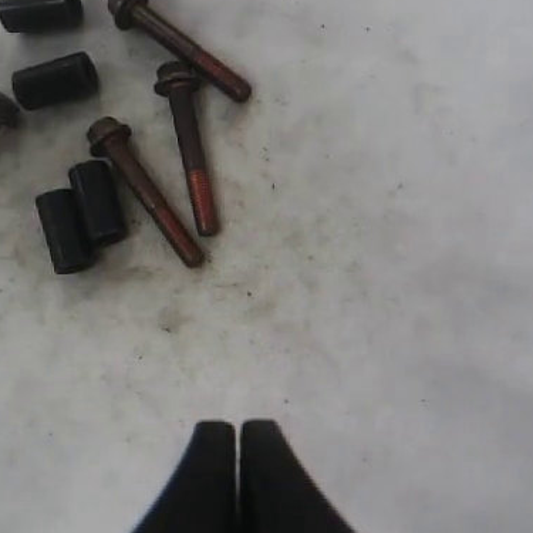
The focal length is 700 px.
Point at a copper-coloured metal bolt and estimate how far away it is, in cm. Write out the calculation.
Location: (108, 137)
Opposite edges: (96, 123), (201, 248)
Size in the image = sqrt((201 - 96)**2 + (248 - 123)**2) = 163 px
Physical size ~ 7.0 cm
Depth = focal length * physical size / size in the image = 700 * 7.0 / 163 = 30.1 cm
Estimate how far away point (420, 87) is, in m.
0.28
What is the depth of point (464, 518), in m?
0.26
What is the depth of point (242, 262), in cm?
29.2
